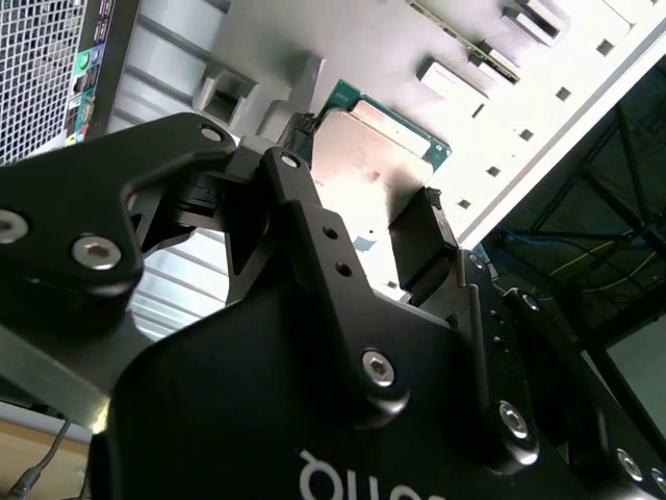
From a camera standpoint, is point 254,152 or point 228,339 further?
point 254,152

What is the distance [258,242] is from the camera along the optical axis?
0.345ft

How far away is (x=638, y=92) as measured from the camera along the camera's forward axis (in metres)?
1.116

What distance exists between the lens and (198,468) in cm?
5.1

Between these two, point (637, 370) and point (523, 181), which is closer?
point (523, 181)

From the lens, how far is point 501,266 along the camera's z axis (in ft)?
4.742

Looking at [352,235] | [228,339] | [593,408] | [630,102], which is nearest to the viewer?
[228,339]

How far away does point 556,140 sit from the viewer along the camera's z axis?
350 mm

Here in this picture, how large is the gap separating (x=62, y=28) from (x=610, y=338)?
147.0 cm

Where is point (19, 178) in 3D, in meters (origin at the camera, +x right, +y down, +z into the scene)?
(-0.051, -0.011, 0.066)

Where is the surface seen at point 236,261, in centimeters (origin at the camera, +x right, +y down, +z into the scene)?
(-2.5, 0.4, 11.1)

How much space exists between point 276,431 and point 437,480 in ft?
0.091

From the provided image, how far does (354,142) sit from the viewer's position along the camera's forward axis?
0.464ft

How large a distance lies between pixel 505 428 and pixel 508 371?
1.7cm

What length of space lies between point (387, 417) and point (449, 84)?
0.299 m

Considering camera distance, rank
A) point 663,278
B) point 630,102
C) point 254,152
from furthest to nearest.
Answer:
1. point 663,278
2. point 630,102
3. point 254,152

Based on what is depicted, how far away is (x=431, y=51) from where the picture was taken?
1.001 ft

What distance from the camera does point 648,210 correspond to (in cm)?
97.5

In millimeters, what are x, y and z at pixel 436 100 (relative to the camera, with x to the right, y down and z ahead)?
(83, -117, 325)

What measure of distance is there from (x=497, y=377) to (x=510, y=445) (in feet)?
0.049

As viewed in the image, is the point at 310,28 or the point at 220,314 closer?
the point at 220,314

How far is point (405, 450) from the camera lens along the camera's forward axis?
0.067 metres

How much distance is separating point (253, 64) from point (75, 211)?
283 mm
